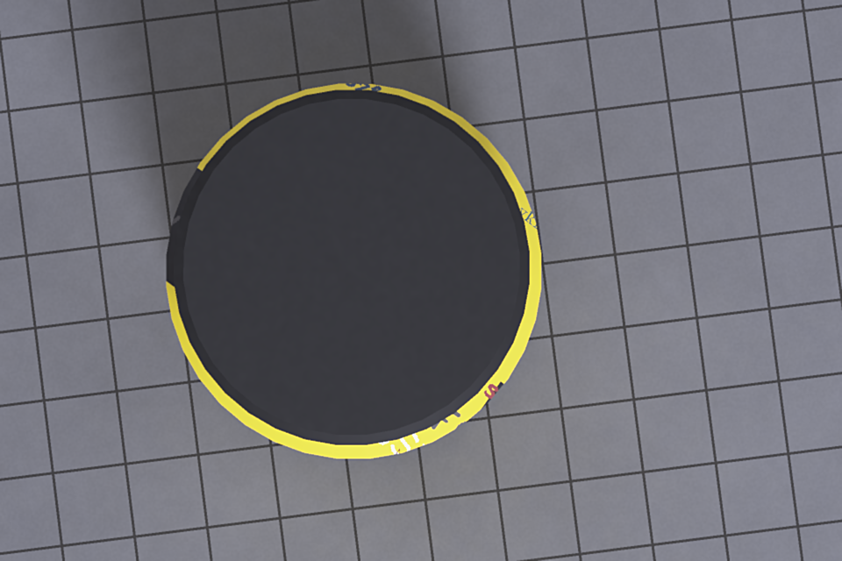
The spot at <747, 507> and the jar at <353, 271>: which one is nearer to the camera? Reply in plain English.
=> Going with the jar at <353, 271>.
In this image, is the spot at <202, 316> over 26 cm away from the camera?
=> yes
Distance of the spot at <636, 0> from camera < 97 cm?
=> yes
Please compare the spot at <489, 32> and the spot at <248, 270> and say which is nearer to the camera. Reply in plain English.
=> It's the spot at <248, 270>.
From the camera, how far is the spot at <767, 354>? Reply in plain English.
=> Around 68.1 cm.
